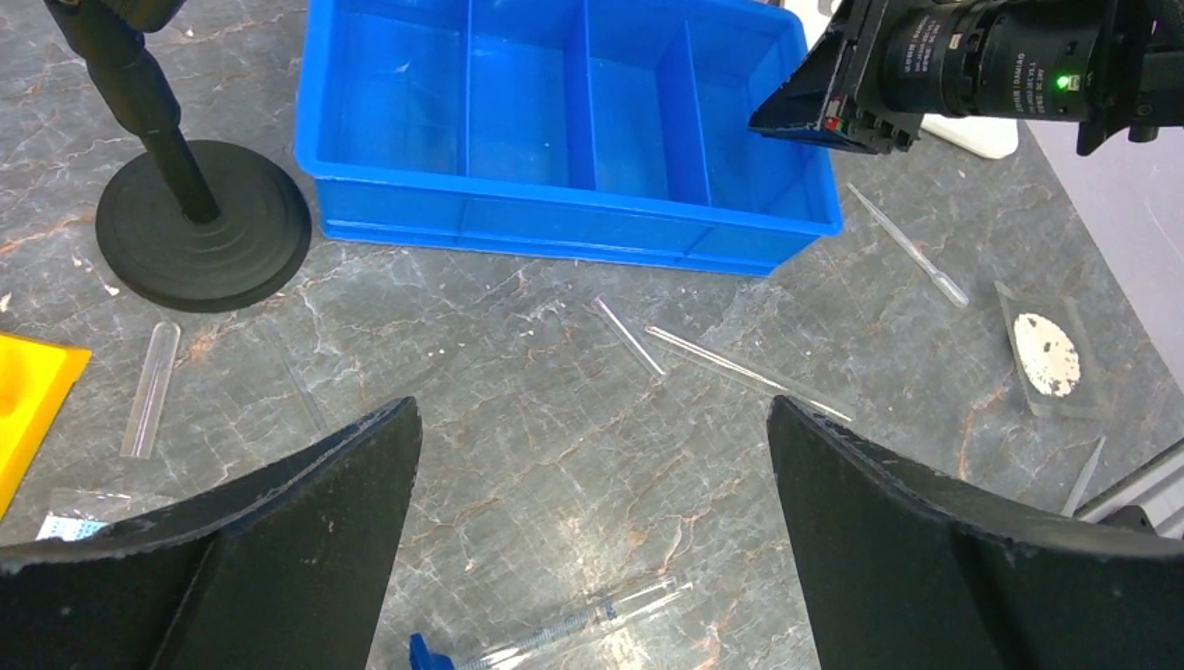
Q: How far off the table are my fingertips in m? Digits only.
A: 0.244
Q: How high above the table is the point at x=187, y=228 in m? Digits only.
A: 0.018
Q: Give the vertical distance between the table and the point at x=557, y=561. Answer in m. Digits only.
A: 0.000
